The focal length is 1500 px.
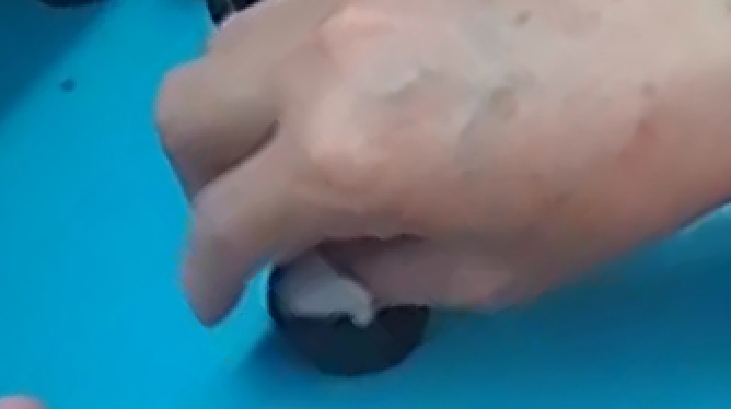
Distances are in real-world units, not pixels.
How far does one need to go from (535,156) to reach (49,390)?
0.185 m

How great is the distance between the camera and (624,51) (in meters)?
0.283

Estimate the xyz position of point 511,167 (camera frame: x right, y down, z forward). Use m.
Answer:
(0.028, -0.007, 0.285)

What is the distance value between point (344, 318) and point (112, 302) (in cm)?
9.8

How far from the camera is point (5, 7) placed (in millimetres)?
460

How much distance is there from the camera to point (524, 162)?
0.285 meters

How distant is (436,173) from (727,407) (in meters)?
0.106

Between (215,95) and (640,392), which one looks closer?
(215,95)

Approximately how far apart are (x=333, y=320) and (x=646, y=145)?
0.099m

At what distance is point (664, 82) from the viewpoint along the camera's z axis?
28.0cm

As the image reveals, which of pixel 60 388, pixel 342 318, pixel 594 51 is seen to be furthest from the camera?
pixel 60 388

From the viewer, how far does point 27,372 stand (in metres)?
0.416

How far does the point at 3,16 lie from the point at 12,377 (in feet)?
0.367

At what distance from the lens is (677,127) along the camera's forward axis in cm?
28.0

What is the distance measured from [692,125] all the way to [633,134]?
0.037ft

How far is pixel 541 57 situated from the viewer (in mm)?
285

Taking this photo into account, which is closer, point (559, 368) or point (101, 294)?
point (559, 368)

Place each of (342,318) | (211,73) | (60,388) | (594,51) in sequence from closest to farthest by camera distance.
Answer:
1. (594,51)
2. (211,73)
3. (342,318)
4. (60,388)

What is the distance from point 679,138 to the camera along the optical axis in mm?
280

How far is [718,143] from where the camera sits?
280mm

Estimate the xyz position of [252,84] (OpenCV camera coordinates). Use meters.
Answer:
(-0.022, -0.024, 0.303)

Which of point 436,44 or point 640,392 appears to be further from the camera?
point 640,392

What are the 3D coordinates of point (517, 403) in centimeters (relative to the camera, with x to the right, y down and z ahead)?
(3.6, 4.8, 35.7)
